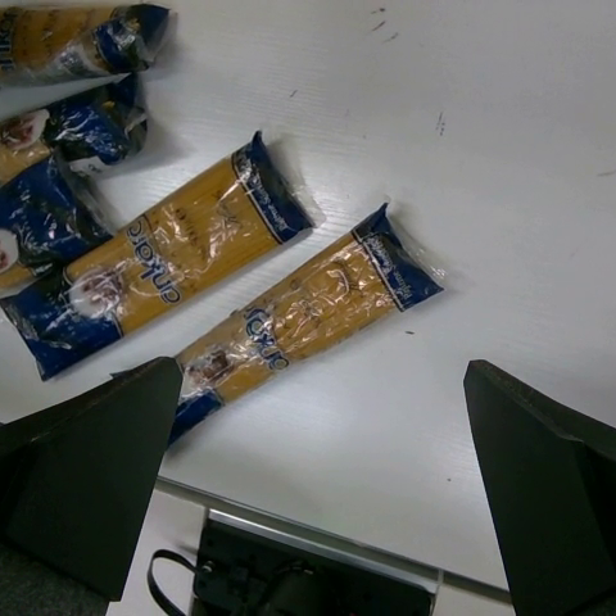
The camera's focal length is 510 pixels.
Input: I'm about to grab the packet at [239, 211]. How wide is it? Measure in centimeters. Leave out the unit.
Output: 7.6
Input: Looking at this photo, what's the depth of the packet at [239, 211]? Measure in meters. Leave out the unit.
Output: 0.386
